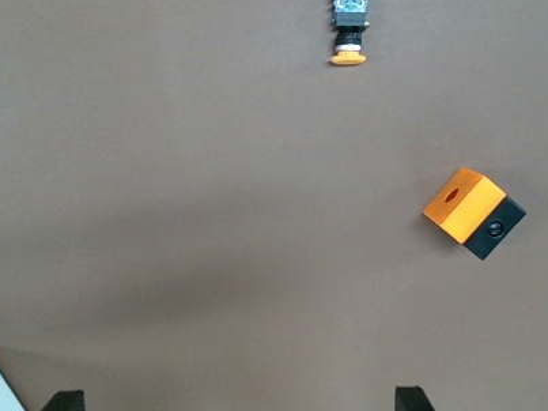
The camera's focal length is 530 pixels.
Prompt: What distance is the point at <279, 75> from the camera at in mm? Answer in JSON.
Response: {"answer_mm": 610}

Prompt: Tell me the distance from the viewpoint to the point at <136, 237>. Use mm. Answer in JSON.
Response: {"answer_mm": 650}

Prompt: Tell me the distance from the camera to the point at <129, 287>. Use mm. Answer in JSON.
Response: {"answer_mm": 663}

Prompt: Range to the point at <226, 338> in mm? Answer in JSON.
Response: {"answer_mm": 676}

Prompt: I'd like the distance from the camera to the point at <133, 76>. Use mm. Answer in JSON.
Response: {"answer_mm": 611}

